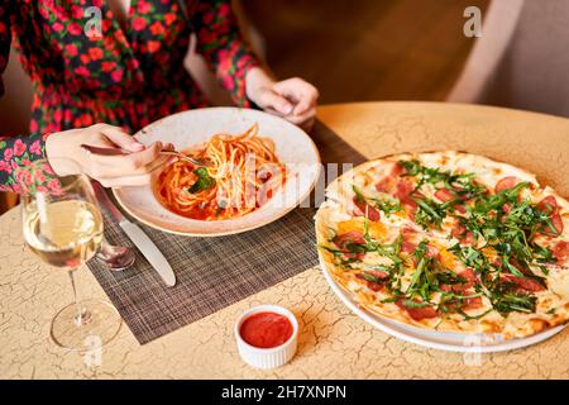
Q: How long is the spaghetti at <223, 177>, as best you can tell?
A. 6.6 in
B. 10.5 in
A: A
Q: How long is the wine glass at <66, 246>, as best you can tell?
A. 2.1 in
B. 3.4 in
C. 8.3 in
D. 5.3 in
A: C
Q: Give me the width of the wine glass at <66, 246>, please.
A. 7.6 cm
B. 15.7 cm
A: A
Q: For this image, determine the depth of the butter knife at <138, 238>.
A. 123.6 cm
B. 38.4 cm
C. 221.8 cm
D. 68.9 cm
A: A
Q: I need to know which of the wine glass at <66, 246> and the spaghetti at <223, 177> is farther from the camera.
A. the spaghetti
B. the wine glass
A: A
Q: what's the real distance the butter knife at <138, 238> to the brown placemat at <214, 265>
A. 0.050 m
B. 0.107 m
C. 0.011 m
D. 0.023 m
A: B
